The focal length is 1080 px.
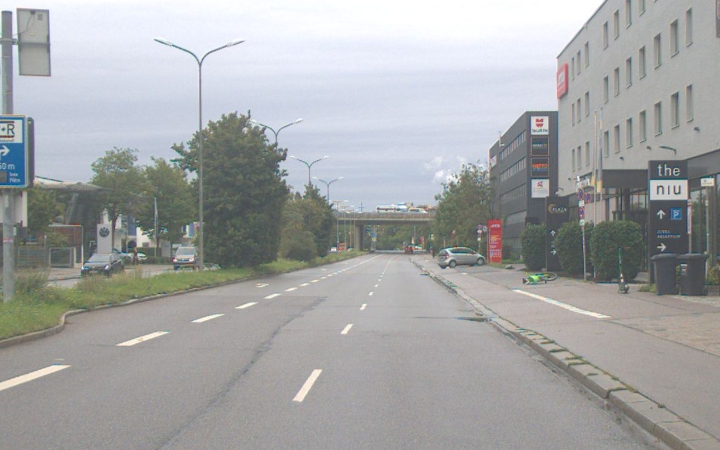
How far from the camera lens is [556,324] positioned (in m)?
20.8

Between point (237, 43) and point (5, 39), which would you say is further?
point (237, 43)

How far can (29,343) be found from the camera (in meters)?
17.2

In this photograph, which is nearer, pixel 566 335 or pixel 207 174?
pixel 566 335

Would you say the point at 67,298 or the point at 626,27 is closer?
the point at 67,298

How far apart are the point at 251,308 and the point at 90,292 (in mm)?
5092

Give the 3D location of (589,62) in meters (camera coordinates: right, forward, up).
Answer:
(15.32, 71.66, 10.33)

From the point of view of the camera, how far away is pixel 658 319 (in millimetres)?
20514

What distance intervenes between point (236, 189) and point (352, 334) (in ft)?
126

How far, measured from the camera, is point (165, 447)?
8.31 metres

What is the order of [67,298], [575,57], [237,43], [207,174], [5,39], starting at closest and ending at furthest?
[5,39]
[67,298]
[237,43]
[207,174]
[575,57]

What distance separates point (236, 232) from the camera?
55.8m

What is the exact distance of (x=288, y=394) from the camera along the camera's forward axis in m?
11.5

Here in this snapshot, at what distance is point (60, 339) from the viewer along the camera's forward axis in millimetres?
18130

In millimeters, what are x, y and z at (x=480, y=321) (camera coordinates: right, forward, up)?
(2689, 23894, -2054)

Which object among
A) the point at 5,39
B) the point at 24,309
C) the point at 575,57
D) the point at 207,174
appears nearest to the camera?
the point at 24,309

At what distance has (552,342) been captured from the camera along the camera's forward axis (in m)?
16.6

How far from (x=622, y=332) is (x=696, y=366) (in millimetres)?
5098

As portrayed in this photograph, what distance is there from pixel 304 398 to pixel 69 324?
37.0 feet

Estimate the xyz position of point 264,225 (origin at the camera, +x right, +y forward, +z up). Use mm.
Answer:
(-5041, 57101, -6)

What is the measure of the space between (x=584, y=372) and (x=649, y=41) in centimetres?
4347

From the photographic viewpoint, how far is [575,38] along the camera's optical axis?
248 ft

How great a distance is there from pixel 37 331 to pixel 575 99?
6250 cm
